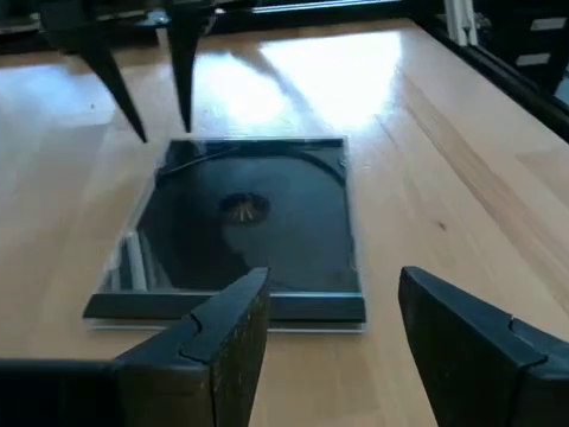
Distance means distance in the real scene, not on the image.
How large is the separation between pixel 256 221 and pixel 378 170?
0.09m

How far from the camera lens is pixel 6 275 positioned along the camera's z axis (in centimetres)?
19.8

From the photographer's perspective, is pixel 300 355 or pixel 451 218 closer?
pixel 300 355

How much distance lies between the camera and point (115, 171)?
0.26m

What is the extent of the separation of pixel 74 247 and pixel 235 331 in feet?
0.58

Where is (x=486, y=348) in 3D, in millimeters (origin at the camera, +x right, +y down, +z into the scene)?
(33, 22, 62)

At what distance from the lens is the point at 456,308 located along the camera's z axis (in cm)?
7.5

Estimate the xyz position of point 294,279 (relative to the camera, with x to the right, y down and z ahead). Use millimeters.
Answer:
(5, 32, 187)

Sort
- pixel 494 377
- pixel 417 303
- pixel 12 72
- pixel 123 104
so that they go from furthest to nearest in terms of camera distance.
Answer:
pixel 12 72, pixel 123 104, pixel 417 303, pixel 494 377

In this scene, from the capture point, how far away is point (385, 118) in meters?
0.30

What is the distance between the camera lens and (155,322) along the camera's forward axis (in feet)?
0.57

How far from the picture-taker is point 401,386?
0.480 feet

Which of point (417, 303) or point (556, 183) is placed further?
point (556, 183)

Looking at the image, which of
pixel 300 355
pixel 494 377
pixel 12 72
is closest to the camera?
pixel 494 377

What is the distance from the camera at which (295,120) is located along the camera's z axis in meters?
0.30

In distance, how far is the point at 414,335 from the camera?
3.63 inches

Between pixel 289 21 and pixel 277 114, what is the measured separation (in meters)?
0.22

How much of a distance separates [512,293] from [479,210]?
0.06 metres

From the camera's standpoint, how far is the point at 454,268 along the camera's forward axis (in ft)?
0.61

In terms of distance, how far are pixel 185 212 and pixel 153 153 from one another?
0.243 feet

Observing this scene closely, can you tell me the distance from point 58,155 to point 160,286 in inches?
6.25

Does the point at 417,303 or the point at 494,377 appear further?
the point at 417,303

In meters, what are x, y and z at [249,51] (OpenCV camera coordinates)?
(-0.038, -0.175, 0.416)
